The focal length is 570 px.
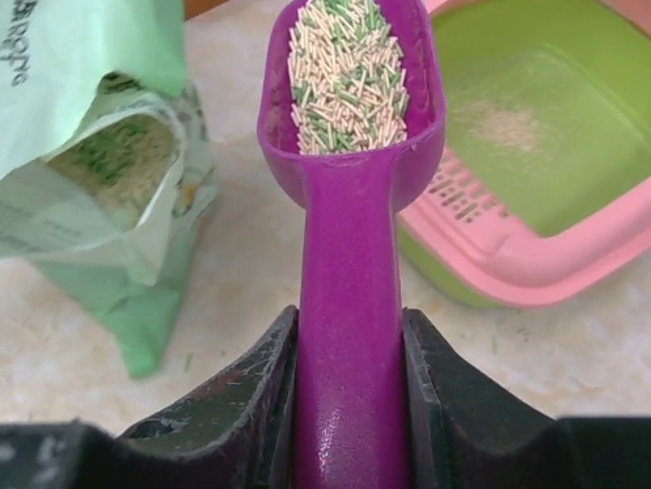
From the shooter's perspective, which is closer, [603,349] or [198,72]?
[603,349]

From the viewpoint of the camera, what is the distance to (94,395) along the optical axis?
0.40 metres

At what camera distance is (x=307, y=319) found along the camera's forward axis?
0.418ft

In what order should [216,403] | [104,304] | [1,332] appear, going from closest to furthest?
[216,403]
[104,304]
[1,332]

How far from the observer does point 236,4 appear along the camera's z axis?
625mm

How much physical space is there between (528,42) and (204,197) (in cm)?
41.8

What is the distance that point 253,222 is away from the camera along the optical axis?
0.49 m

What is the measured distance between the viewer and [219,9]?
619 mm

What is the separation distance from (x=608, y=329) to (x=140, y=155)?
0.39 metres

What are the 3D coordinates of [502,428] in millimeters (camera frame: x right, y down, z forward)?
(23, 23, 71)

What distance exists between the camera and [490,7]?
1.806 feet

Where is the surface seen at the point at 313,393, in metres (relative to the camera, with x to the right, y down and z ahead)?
(-0.002, 0.030, 0.115)

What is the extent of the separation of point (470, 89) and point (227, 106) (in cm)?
25.3

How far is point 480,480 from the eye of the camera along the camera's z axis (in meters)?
0.05

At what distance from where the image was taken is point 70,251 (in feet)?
0.86

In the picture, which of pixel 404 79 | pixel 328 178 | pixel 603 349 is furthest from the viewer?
pixel 603 349

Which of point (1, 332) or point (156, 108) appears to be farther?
point (1, 332)

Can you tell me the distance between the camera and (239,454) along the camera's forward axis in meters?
0.06

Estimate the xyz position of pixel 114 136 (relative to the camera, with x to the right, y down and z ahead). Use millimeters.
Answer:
(-109, -56, 303)

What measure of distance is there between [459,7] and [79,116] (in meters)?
0.39

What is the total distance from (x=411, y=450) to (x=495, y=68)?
57.3 cm

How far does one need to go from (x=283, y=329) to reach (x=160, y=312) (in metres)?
0.30

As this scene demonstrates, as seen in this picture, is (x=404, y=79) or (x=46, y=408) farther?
(x=46, y=408)
